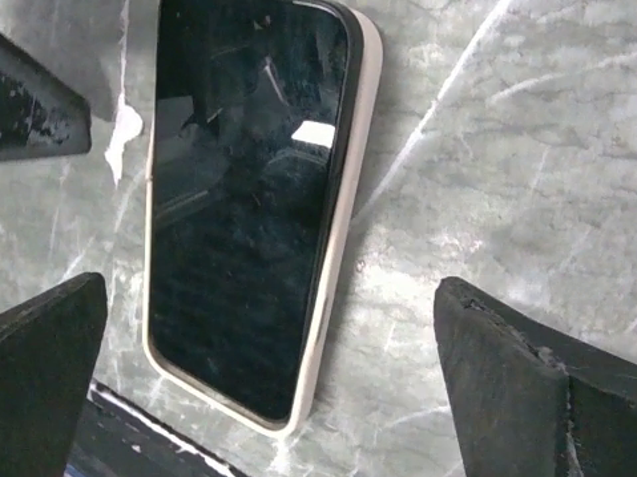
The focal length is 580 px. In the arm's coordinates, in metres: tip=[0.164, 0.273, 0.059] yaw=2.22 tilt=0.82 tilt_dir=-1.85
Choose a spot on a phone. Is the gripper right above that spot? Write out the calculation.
Phone: pixel (267, 55)
Going straight down, the gripper lands at: (330, 255)
Error right in the picture ≈ -0.019 m
Error up in the picture ≈ 0.060 m
Picture right, in the arm's axes = (cos(yaw), sin(yaw)) = (cos(2.22), sin(2.22)) = (-0.605, 0.797)
Picture up, in the arm's axes = (-sin(yaw), cos(yaw)) = (-0.797, -0.605)
Move = error right × picture right + error up × picture up = -0.019 × (-0.605, 0.797) + 0.060 × (-0.797, -0.605) = (-0.036, -0.051) m
New position = tip + move = (0.164, 0.273) + (-0.036, -0.051) = (0.128, 0.222) m
Distance to move = √((-0.036)² + (-0.051)²) = 0.062 m
Lined up (within 0.02 m)? 0.062 ≥ 0.02, so no
